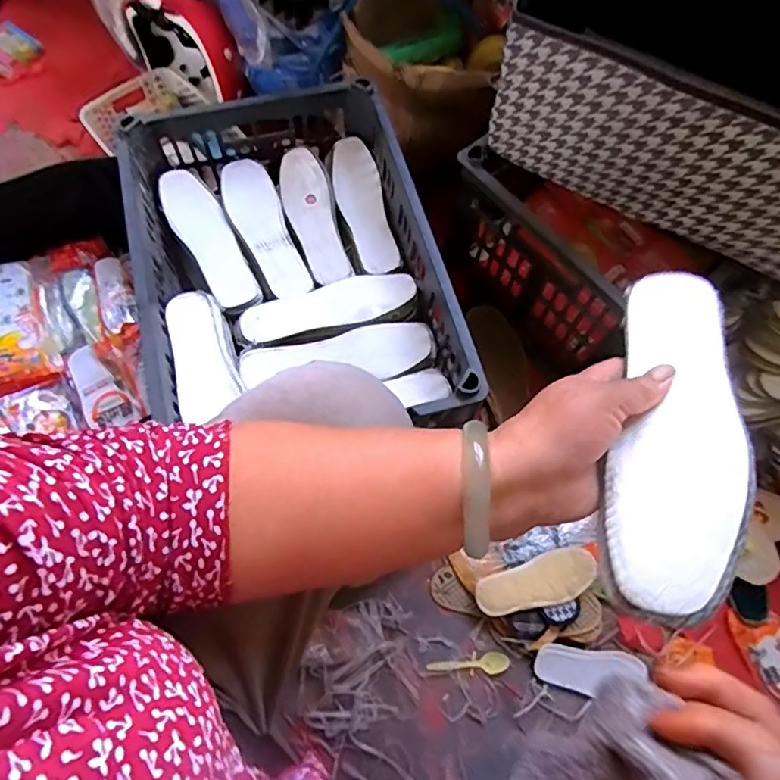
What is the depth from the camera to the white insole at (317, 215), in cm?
77.7
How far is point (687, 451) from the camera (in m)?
0.315
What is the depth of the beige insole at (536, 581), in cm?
73.8
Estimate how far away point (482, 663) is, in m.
0.723
